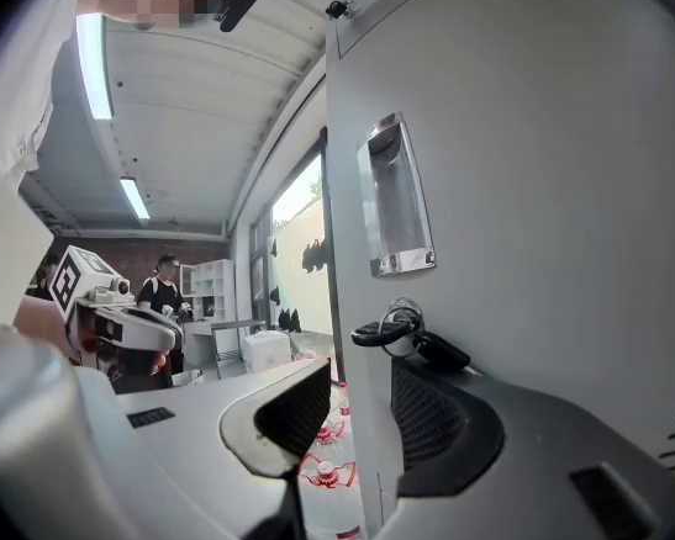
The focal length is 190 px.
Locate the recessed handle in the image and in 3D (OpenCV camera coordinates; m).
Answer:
(396, 199), at (0.034, -0.041, 0.101)

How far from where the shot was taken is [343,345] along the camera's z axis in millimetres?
140

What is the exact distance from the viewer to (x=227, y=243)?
376.1cm

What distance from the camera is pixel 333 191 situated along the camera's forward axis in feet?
0.504

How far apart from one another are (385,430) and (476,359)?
0.088 meters

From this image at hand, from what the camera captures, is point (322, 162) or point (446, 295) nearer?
point (446, 295)

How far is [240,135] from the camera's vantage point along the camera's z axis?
1689 mm

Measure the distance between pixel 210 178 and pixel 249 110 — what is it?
131.4 cm

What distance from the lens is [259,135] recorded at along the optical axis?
1754mm

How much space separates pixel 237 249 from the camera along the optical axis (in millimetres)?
3248

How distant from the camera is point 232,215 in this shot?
124.88 inches

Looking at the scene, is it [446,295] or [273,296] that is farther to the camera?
[273,296]

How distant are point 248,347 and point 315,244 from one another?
0.971m

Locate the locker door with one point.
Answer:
(554, 261)

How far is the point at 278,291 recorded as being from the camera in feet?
7.844

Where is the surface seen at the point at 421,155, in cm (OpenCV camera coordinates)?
(4.6, -6.4, 8.8)

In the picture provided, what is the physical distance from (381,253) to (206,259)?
4.362 meters

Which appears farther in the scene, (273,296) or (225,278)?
(225,278)

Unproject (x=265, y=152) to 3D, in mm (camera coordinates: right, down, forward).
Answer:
(-809, -1285, 1811)
